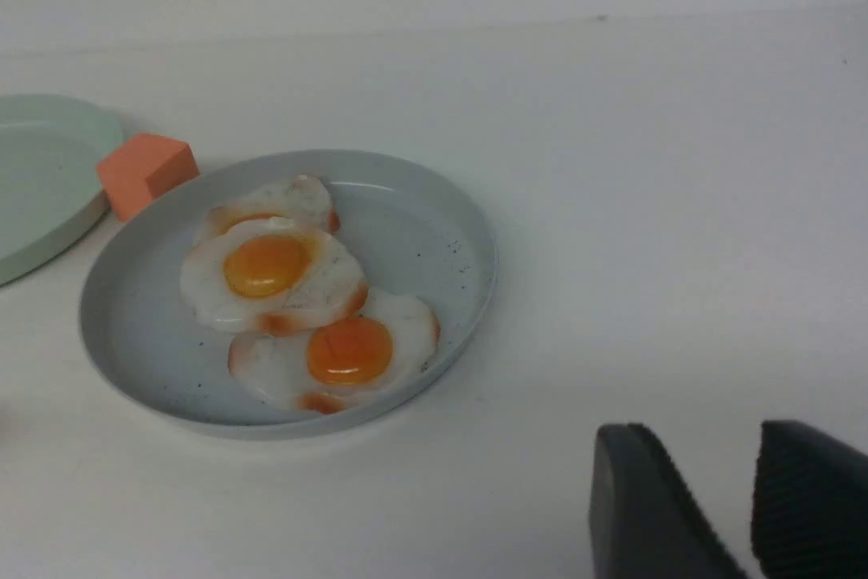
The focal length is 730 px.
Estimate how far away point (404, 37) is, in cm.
54.5
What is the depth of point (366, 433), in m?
0.28
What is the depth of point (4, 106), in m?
0.47
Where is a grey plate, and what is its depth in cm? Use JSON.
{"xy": [416, 236], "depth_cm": 36.9}
